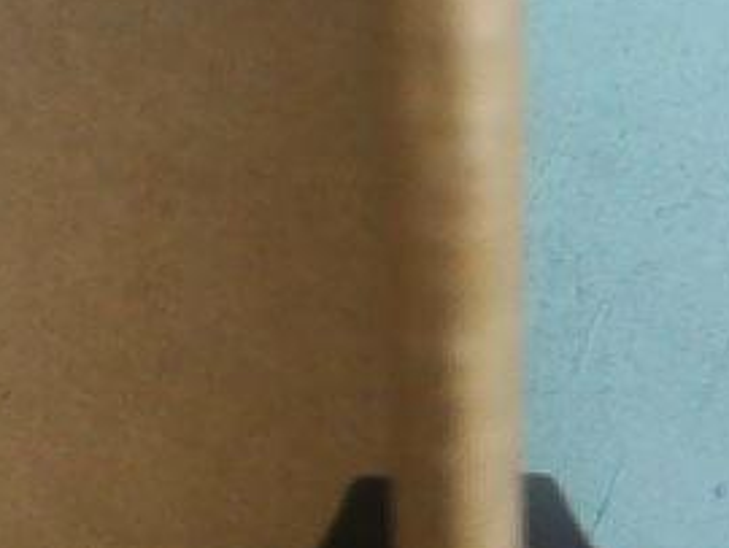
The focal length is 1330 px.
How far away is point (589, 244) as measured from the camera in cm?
43.6

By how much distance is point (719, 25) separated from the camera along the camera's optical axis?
454mm

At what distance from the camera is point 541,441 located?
41.9cm

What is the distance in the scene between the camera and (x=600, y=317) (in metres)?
0.43

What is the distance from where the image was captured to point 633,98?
448mm

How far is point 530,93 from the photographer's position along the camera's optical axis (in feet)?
1.48

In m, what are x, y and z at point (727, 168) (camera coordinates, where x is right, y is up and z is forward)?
(0.121, 0.035, 0.440)

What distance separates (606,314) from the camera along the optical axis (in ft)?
1.41

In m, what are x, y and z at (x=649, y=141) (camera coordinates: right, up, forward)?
(0.096, 0.045, 0.444)

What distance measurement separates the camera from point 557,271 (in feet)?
1.42

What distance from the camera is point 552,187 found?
0.44 metres
